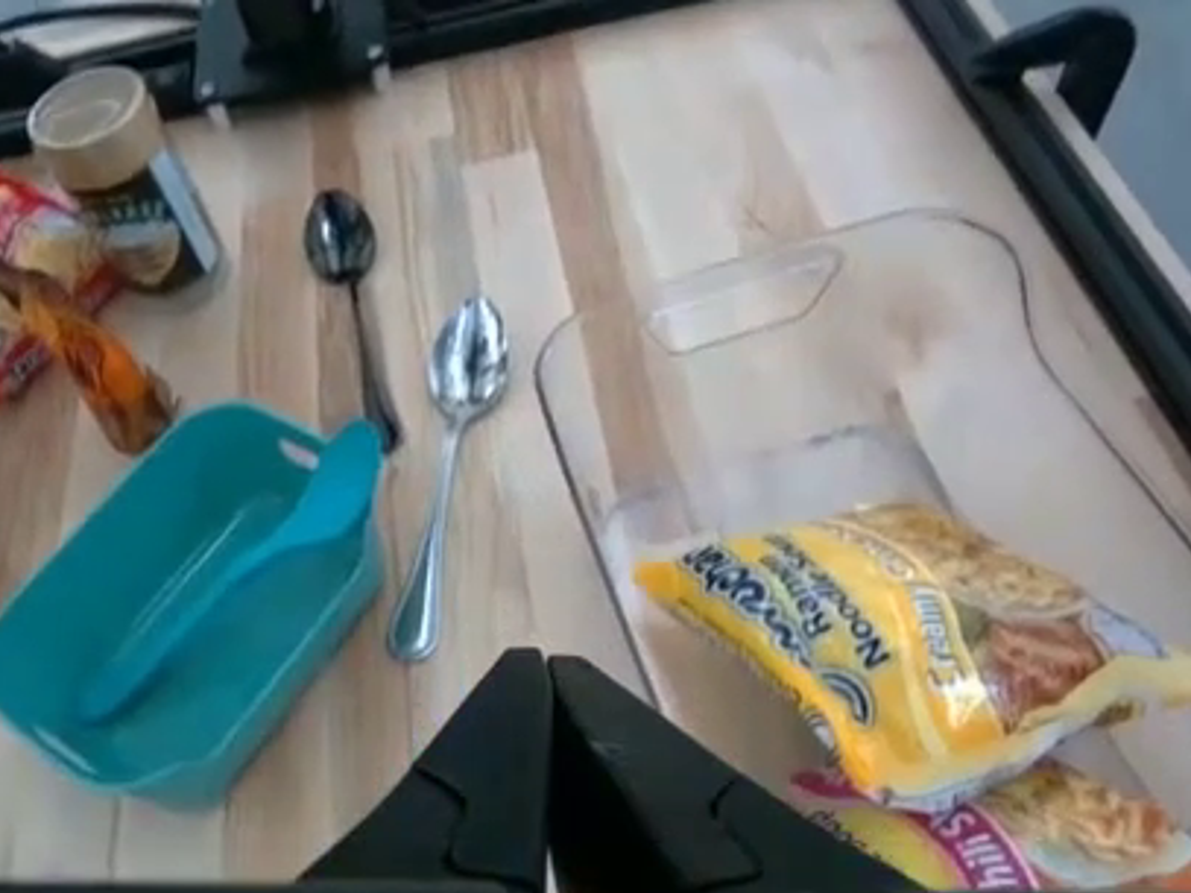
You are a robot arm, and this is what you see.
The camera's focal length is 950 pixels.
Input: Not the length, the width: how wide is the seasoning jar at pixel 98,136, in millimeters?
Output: 51 millimeters wide.
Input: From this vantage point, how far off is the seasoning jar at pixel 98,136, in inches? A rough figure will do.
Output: Estimated at 17 inches.
